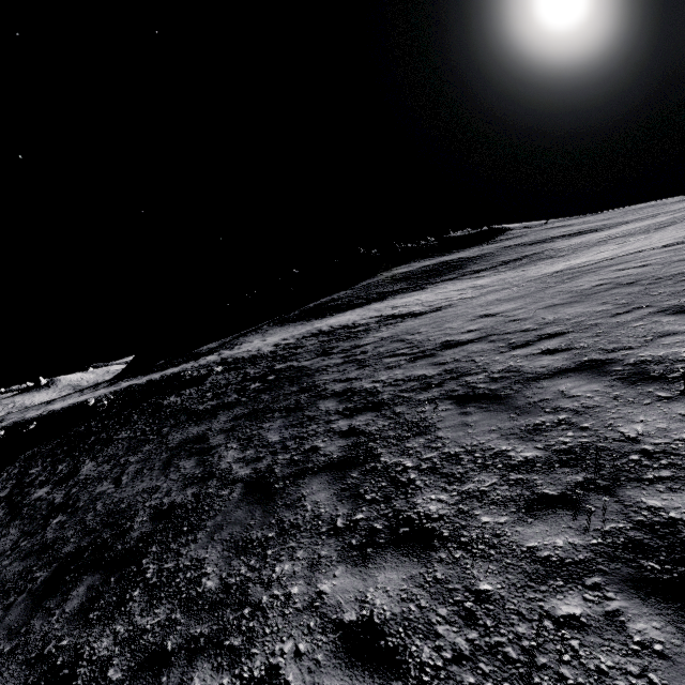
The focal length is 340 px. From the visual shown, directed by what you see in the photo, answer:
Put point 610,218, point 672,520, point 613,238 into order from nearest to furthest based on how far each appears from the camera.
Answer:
point 672,520 → point 613,238 → point 610,218

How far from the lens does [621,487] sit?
9.97ft

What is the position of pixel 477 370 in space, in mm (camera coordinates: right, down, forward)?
(2803, 587, 7090)

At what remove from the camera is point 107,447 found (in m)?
16.6

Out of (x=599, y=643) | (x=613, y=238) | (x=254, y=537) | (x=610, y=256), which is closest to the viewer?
(x=599, y=643)

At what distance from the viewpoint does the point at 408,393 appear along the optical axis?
294 inches

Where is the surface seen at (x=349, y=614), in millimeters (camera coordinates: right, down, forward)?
(60, 2344, 2947)

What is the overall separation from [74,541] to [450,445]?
8.57 meters

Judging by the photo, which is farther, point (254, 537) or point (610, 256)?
point (610, 256)

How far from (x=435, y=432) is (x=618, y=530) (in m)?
2.78

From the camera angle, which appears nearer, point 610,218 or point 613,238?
point 613,238

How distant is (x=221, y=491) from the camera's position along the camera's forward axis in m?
6.70

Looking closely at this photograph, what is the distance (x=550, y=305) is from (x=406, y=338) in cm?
514

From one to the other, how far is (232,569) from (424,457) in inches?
112

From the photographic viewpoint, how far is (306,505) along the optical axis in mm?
4902

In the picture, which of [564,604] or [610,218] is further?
[610,218]

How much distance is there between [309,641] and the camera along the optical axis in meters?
2.86

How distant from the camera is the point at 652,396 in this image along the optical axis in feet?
13.4

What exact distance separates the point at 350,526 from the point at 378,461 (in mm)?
1293

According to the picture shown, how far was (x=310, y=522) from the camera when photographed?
14.7ft

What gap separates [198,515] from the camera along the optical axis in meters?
6.15

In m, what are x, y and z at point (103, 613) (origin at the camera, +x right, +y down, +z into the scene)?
(-3.22, 3.65, 4.61)

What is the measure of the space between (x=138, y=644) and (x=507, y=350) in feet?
25.2
